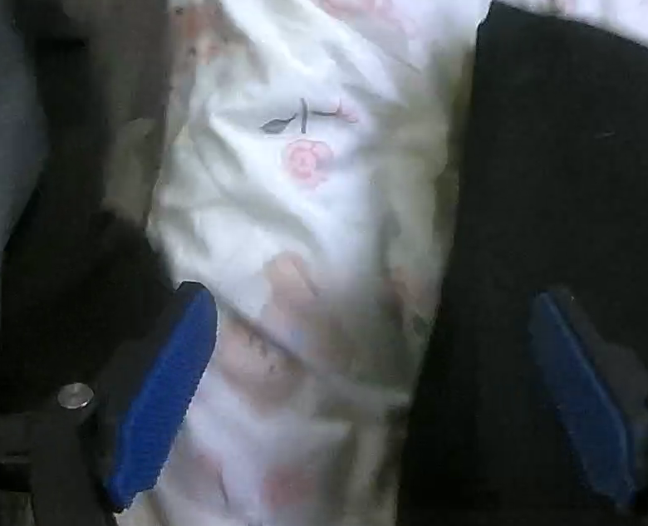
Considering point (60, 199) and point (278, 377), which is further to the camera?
point (278, 377)

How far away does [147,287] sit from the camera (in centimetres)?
16.1

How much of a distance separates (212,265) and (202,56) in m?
0.088

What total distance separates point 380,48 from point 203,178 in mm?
96

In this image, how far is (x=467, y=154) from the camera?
7.83 inches

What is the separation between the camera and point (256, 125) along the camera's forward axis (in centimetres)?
19.0

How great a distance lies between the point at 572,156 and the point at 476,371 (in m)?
0.096

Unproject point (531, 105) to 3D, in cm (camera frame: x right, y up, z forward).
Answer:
(8.7, 6.4, 19.5)

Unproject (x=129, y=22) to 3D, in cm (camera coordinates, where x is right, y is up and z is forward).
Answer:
(-8.1, 9.3, 17.9)

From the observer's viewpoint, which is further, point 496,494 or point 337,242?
point 337,242

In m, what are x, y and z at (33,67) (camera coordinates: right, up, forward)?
(-0.099, 0.059, 0.142)

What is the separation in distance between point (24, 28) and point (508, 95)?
192 millimetres

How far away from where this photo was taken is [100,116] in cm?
16.7

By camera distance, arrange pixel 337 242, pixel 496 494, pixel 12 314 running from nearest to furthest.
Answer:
pixel 12 314
pixel 496 494
pixel 337 242

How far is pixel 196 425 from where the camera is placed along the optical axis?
17.3cm

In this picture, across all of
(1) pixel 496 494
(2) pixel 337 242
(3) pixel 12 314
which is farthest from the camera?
(2) pixel 337 242

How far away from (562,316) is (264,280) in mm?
113

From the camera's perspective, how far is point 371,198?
0.668 feet

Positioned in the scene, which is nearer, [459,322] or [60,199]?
[60,199]

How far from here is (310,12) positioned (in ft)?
0.646

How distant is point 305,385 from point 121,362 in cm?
10.7

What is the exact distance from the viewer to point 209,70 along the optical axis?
19.5 cm

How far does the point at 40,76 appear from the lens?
14.6 cm
